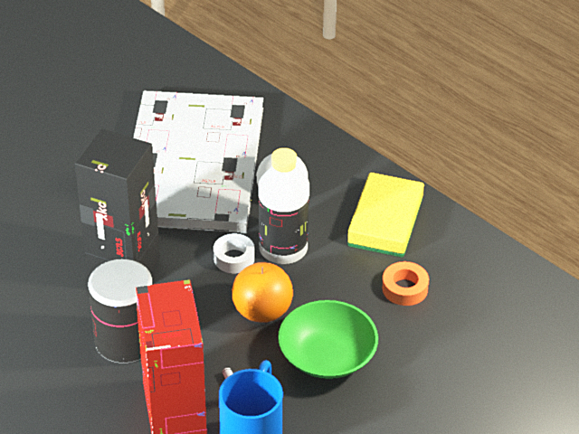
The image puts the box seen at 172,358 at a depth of six feet.
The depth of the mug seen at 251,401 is six feet.
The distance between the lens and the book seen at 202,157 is seven feet.
